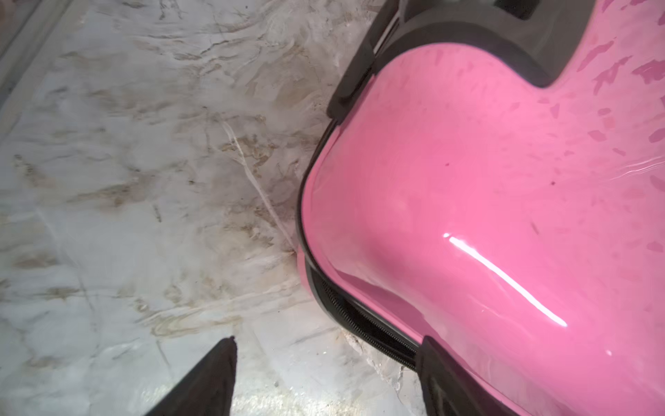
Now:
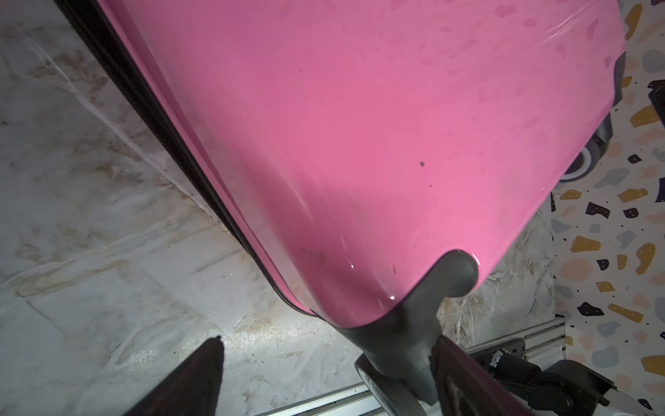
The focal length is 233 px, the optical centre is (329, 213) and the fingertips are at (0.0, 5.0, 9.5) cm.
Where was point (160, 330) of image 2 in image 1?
[252, 401]
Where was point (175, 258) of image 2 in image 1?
[280, 324]
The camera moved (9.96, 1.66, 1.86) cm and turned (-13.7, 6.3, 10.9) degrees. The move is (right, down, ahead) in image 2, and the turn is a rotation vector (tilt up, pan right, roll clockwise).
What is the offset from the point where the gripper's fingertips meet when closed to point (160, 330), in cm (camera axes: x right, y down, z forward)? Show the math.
In image 1: (252, 401)
Lens distortion: small
Corrected for the turn = (252, 401) rotated by (13.7, -6.3, -10.9) degrees = (265, 338)
Parallax in x = 265 − 160 = 105 px
Pixels from centre = 265 − 329 = -64 px
Depth = (focal length × move right − pixels from centre × move ahead) / parallax = (233 × 9.96 − (-64) × 1.86) / 105 = (2320.68 − (-119.04)) / 105 = 2439.72 / 105 = 23.2 cm
Right of the camera ≈ -16.8 cm
Down from the camera ≈ 10.8 cm
Offset = (right, down, depth) − fingertips = (-16.8, 10.8, 23.2) − (0.0, 5.0, 9.5) = (-16.8, 5.8, 13.7) cm
Between the fingers? no
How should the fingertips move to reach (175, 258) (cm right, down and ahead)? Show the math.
In image 1: (280, 324)
Lens distortion: small
Corrected for the turn = (280, 324) rotated by (13.7, -6.3, -10.9) degrees = (274, 272)
Parallax in x = 274 − 175 = 99 px
Pixels from centre = 274 − 329 = -55 px
Depth = (focal length × move right − pixels from centre × move ahead) / parallax = (233 × 9.96 − (-55) × 1.86) / 99 = (2320.68 − (-102.3)) / 99 = 2422.98 / 99 = 24.5 cm
Right of the camera ≈ -16.3 cm
Down from the camera ≈ 4.3 cm
Offset = (right, down, depth) − fingertips = (-16.3, 4.3, 24.5) − (0.0, 5.0, 9.5) = (-16.3, -0.7, 15.0) cm
Between the fingers? no
